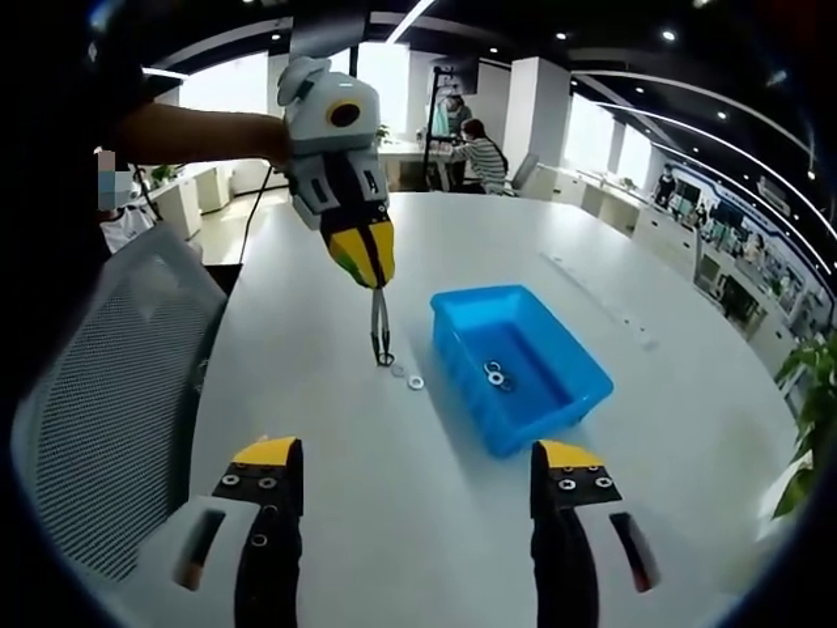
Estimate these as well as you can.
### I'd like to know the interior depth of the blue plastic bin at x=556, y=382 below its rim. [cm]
5 cm.

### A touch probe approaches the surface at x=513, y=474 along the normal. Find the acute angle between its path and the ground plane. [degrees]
90°.

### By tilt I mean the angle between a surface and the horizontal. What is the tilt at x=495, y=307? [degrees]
82°.

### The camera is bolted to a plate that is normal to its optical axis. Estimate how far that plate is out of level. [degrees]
52°.

